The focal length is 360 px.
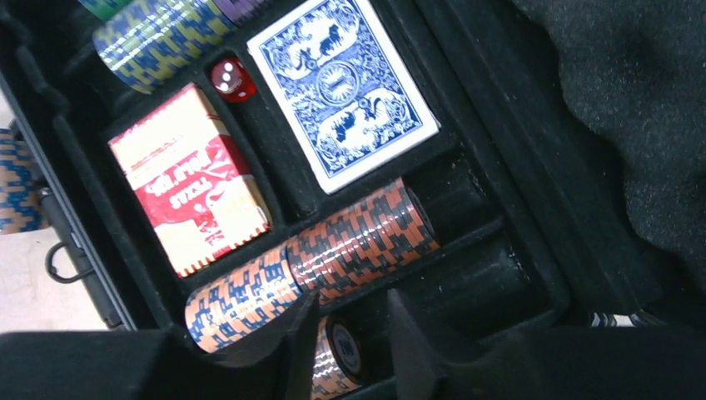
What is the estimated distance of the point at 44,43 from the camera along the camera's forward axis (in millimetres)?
210

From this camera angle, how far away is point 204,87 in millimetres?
200

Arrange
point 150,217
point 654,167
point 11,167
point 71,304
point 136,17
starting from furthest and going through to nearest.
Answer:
point 71,304, point 11,167, point 150,217, point 136,17, point 654,167

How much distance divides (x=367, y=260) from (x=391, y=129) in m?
0.065

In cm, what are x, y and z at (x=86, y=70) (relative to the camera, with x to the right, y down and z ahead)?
(-16.6, -8.1, 21.7)

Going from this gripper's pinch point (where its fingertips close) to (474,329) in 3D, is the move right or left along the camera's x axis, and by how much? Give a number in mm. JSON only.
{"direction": "right", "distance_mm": 61}

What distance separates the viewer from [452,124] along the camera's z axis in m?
0.170

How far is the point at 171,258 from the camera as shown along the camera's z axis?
0.682 feet

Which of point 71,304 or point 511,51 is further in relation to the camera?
point 71,304

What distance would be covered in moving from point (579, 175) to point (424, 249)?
70mm

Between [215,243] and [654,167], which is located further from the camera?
[215,243]

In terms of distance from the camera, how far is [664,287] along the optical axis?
133 millimetres

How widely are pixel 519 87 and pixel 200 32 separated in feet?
0.510

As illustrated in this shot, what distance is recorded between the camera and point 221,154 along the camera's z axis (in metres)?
0.196

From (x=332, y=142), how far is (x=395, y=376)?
12.5 centimetres

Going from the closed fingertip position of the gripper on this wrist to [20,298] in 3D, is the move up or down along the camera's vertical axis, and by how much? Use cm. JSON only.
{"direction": "down", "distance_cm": 3.6}

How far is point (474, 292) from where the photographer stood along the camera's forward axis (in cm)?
19.5

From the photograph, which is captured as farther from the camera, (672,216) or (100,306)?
(100,306)

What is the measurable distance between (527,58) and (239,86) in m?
0.143

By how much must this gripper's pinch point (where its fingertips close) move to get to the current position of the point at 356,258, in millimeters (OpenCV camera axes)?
(1, -11, 21)

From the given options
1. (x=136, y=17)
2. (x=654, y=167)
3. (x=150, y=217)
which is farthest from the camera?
(x=150, y=217)

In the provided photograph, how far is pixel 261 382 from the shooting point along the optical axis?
0.045 m

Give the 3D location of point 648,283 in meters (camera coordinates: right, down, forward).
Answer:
(0.106, 0.029, 0.131)

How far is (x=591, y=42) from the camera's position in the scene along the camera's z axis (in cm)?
12.3

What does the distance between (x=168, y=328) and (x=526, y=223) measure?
0.192 metres

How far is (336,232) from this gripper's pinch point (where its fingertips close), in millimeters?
35

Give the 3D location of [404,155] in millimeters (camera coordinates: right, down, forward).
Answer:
(22, -24, 179)
